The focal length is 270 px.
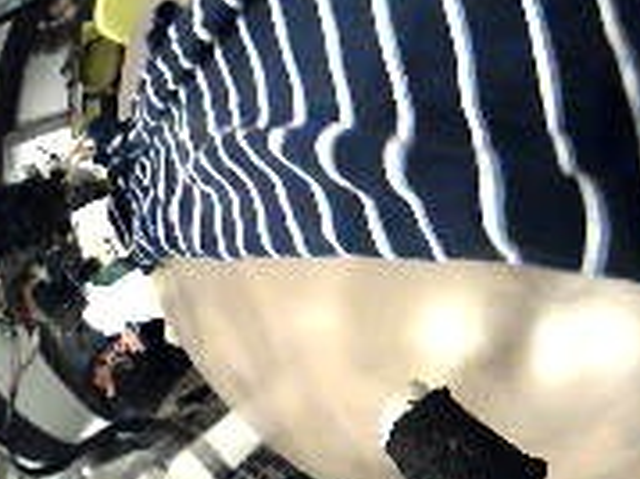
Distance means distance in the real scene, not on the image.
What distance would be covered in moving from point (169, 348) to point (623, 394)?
1.97 m

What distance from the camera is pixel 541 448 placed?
0.301 feet

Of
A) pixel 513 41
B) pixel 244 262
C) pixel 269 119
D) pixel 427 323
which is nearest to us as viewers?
pixel 513 41

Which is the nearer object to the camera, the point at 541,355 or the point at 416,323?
the point at 541,355

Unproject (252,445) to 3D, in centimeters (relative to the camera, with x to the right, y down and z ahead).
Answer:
(-16.8, 41.5, 47.7)

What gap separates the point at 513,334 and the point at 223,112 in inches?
8.95

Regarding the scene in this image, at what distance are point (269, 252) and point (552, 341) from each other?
0.17 m

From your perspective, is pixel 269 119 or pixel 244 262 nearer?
pixel 269 119

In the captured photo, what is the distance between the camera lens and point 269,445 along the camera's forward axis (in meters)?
0.38

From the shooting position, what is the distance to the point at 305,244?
161 mm

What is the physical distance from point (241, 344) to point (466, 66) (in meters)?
0.32

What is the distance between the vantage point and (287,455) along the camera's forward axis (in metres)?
0.34

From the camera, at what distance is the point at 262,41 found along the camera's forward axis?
0.14m

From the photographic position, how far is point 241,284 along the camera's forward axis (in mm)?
256

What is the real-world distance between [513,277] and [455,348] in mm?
52

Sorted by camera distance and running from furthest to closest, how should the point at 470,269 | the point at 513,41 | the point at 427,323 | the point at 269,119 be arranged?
the point at 269,119 → the point at 427,323 → the point at 470,269 → the point at 513,41

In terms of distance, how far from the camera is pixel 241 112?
0.585 feet

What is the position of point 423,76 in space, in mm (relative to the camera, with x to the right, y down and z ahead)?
(40, -72, 102)

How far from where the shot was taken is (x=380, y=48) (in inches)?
4.37

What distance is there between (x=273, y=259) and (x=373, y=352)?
0.10 meters

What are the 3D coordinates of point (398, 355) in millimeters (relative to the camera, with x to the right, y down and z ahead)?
(45, 70, 149)

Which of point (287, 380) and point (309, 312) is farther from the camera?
point (287, 380)

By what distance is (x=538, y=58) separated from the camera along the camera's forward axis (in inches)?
2.67
